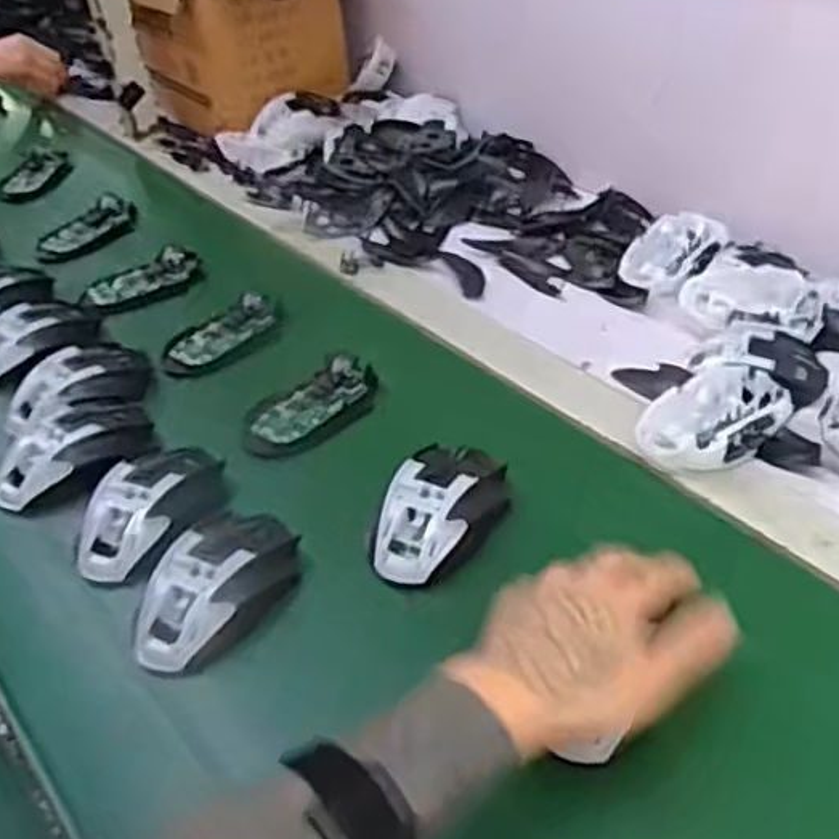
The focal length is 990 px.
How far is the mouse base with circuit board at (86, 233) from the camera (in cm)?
109.1
